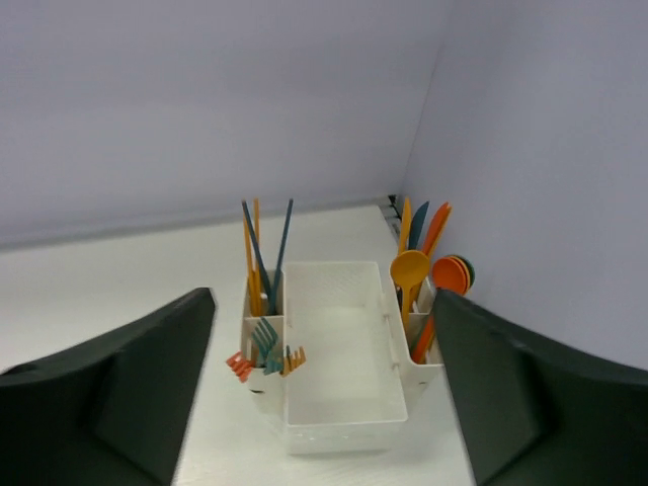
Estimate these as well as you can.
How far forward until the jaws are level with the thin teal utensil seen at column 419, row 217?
23.1 centimetres
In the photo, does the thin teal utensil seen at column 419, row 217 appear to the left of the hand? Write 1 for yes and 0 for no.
0
